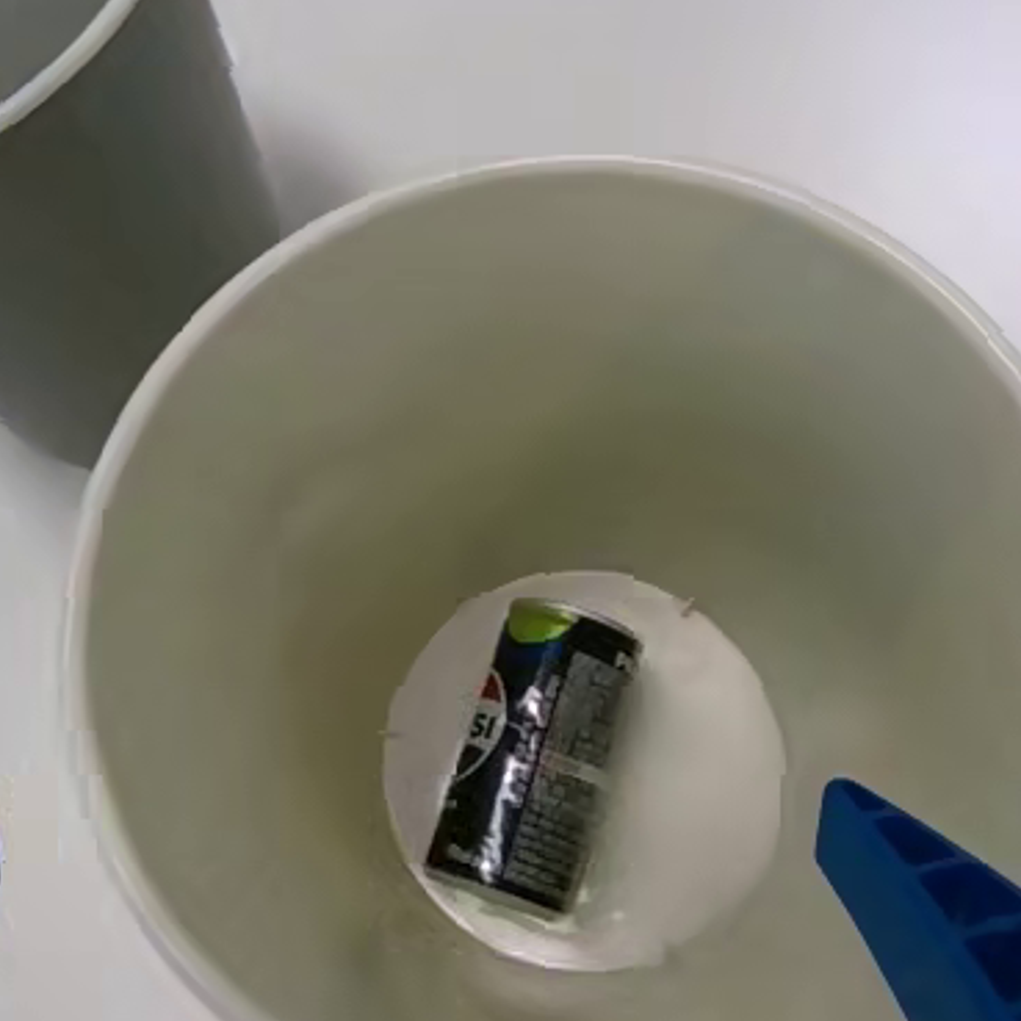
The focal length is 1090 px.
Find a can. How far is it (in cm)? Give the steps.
Position in the image: (532, 748)
Edges: (495, 893), (587, 617)
Size in the image = sqrt((587 - 495)^2 + (893 - 617)^2) = 291 px
True size: about 9.8 cm
Distance = focal length * true size / size in the image = 1090 * 9.8 / 291 = 36.7 cm
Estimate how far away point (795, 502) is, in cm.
32.5
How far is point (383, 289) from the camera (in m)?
0.28
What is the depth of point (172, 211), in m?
0.37
